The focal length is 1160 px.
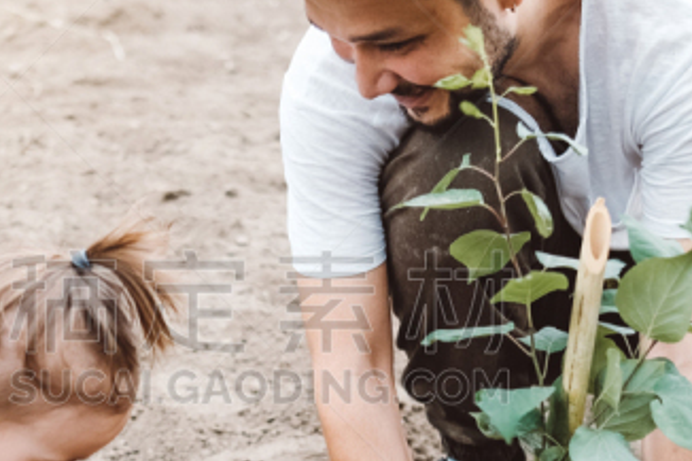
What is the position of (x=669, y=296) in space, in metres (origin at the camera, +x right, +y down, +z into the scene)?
(0.33, 0.07, 1.20)

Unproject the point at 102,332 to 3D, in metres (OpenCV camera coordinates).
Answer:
(-0.30, 0.12, 1.40)

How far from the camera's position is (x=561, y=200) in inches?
74.7

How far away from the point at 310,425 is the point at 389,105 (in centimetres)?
89

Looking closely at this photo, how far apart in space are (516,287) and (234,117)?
2.82 meters

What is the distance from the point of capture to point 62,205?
318 centimetres

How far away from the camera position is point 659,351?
1704mm

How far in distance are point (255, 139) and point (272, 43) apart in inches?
49.5

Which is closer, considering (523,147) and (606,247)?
(606,247)

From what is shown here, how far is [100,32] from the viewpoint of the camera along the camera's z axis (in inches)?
190

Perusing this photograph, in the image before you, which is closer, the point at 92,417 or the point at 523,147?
the point at 92,417

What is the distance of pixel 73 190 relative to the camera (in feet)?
10.7

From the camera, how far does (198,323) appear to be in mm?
2771

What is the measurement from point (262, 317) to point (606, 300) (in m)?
1.34

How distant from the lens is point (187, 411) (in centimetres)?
245

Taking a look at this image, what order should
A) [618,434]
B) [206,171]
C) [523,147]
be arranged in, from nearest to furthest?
[618,434], [523,147], [206,171]

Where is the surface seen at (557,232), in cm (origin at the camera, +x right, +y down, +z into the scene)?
(35, 1, 195)

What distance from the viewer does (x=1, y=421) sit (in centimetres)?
142

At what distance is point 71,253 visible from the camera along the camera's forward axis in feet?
4.89

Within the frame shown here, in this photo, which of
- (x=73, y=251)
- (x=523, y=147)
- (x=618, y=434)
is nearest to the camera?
(x=618, y=434)

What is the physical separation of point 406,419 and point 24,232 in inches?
45.9

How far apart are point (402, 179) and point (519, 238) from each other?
1.73 feet

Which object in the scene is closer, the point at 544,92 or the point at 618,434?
the point at 618,434
